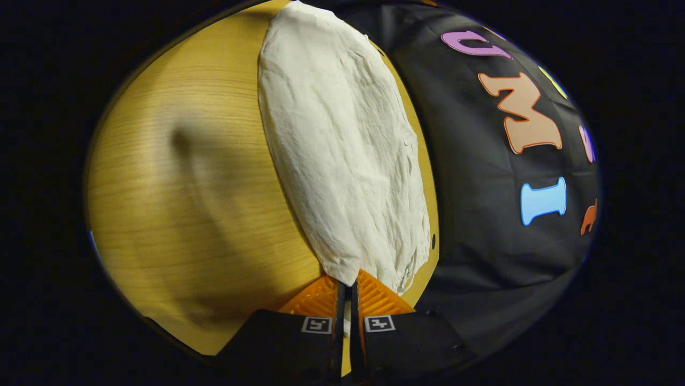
Question: From this vantage point, how far off is the point at (285, 281)?
Answer: 9.4 centimeters

Question: I'm trying to figure out how much farther back the point at (436, 295) is than the point at (380, 318). Any idea?
Answer: 50.3 centimeters

Question: Estimate the distance between the camera and the point at (463, 158).
Answer: 51.9 centimeters

Question: Tell me how far it is between the point at (285, 281) and the point at (380, 318).
Answer: 6.3 centimeters

Question: What's the z-distance of the point at (224, 217) from the camera?
Answer: 7.4 centimeters

